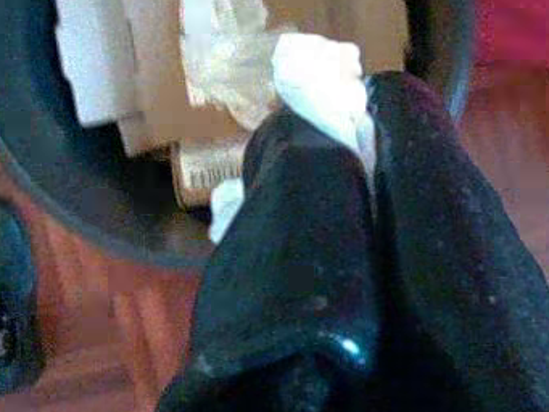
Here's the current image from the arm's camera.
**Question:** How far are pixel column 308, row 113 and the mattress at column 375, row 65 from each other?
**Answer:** Not in view.

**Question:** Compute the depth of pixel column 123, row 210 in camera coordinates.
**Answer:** 428 mm.

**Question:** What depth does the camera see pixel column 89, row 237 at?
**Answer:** 388 mm.

